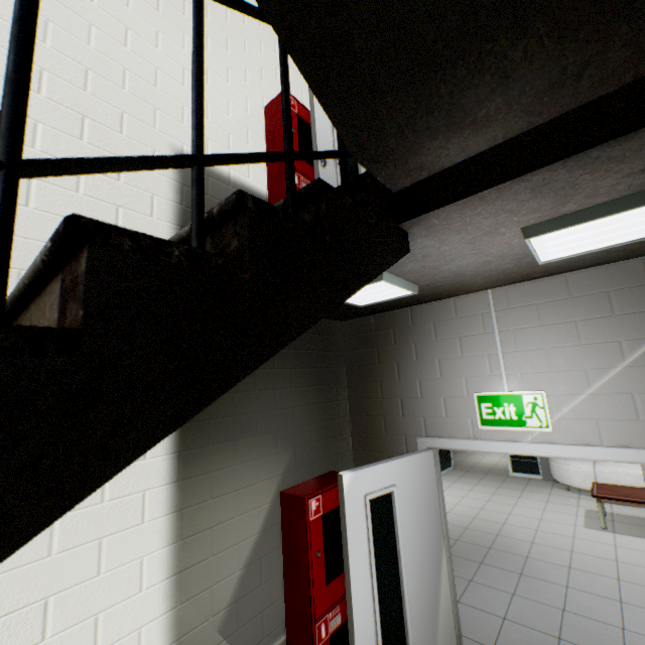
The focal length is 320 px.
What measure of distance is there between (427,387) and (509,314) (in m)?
0.89

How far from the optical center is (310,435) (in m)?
2.89

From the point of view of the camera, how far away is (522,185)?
3.83ft

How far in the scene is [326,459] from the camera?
299 centimetres

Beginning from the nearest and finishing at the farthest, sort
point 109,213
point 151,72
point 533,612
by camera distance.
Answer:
point 109,213
point 151,72
point 533,612

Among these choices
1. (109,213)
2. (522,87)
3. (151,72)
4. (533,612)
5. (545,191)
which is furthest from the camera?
(533,612)

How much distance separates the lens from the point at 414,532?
2.45m

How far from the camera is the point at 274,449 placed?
8.38 feet

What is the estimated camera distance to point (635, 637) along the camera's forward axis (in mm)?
3213

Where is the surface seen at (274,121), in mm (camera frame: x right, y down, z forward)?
(-450, -1890, 3031)

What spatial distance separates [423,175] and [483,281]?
4.40ft

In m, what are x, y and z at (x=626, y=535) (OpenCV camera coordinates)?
(4.80, 3.37, 5.10)

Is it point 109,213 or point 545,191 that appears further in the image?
point 109,213

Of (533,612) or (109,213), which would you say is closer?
(109,213)

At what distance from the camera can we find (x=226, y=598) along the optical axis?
206 cm

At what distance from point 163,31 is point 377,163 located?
2436 millimetres

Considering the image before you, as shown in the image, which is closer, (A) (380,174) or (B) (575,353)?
(A) (380,174)

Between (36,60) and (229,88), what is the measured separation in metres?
1.46

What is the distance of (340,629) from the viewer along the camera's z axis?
93.8 inches

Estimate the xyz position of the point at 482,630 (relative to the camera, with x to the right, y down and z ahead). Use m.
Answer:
(1.70, 3.28, 3.43)

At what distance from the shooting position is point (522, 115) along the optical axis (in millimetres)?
1040

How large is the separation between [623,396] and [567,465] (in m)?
6.59

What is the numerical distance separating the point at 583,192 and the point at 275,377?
2226 millimetres
